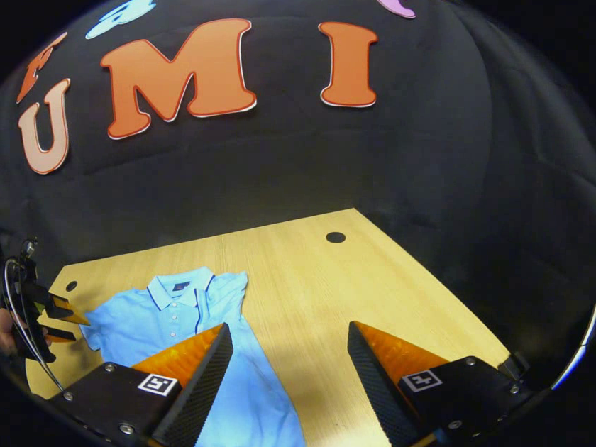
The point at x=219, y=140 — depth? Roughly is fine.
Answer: 45 centimetres.
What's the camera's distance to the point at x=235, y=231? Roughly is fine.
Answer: 63 centimetres.
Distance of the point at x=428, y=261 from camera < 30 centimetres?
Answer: No.
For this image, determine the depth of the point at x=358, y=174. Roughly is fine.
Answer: 62 centimetres.
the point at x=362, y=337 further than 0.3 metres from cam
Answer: No.
